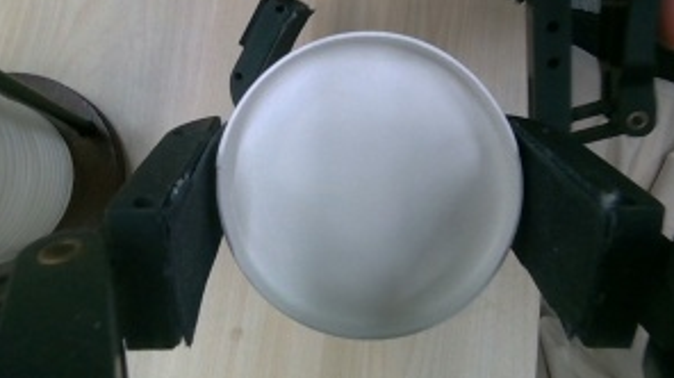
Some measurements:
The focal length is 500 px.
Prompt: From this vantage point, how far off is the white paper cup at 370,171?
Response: 3.4 inches.

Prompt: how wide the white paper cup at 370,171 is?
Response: 2.1 inches.

